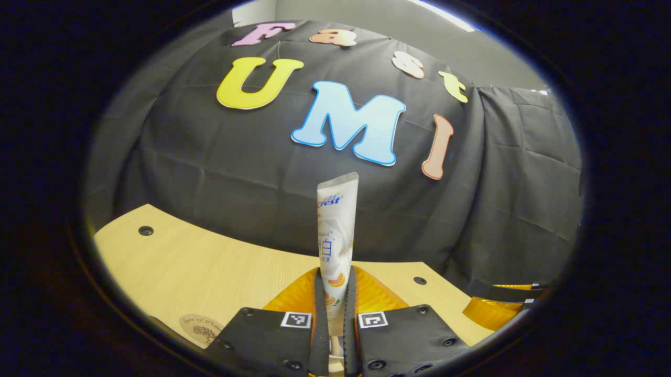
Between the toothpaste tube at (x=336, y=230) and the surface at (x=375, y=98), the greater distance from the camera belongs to the surface at (x=375, y=98).
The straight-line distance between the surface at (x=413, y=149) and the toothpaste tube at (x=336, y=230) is 713 millimetres.
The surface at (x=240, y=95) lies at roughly 531 millimetres from the camera.
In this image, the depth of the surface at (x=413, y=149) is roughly 676 millimetres.
